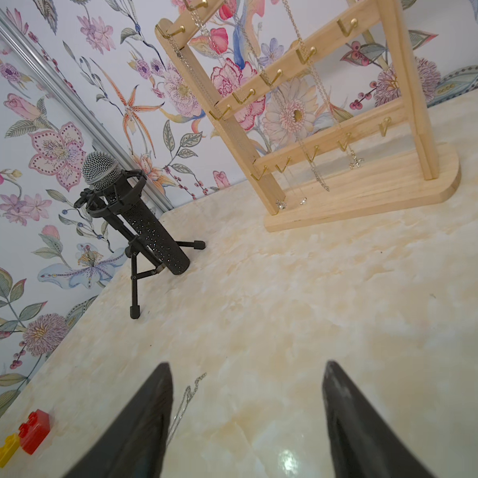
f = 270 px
> A laser rangefinder at the camera fires one pulse that strikes both the gold clasp near 353,22 and the black tripod near 120,205. Does the reflection off the gold clasp near 353,22 come back earlier?
yes
> Scanning the photo from the right edge inward, does the black tripod near 120,205 show up later than the gold clasp near 353,22?
yes
> In which direction, leftward or rightward from the camera, would a sideways sweep of the black tripod near 120,205 bring it into contact with the gold clasp near 353,22?
rightward
> Turn the image a quarter turn anticlockwise: which of the black tripod near 120,205 or the gold clasp near 353,22 is then nearer the left-hand edge?
the gold clasp
